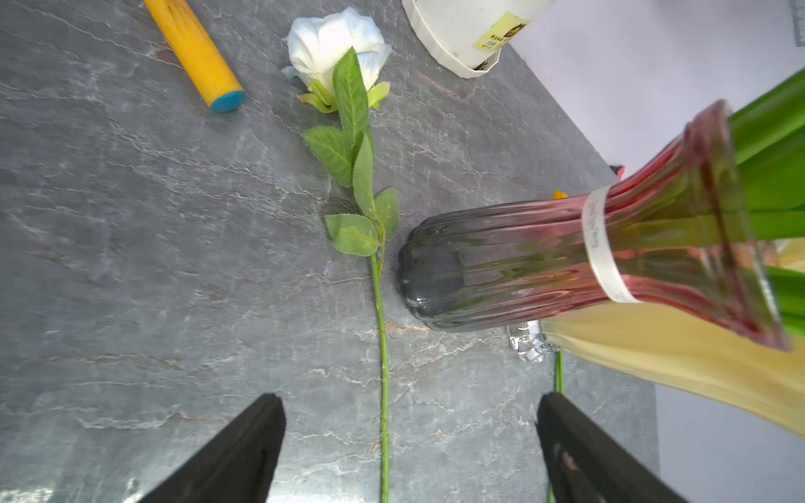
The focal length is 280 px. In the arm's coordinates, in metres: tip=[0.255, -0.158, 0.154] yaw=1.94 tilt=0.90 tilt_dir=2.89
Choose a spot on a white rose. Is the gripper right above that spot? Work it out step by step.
White rose: pixel (338, 39)
Spot straight below the gripper: (292, 359)
Offset right in the picture ≈ 0.000 m
Offset up in the picture ≈ 0.212 m
Picture right, in the arm's axes = (cos(yaw), sin(yaw)) = (cos(1.94), sin(1.94)) = (-0.361, 0.933)
Picture up, in the arm's axes = (-sin(yaw), cos(yaw)) = (-0.933, -0.361)
Move = offset right × picture right + offset up × picture up = 0.000 × (-0.361, 0.933) + 0.212 × (-0.933, -0.361) = (-0.198, -0.077) m
Target = tip + move = (0.255, -0.158) + (-0.198, -0.077) = (0.057, -0.235) m
Length of the move = √((-0.198)² + (-0.077)²) = 0.212 m
Lined up (within 0.02 m)? 0.212 ≥ 0.02, so no
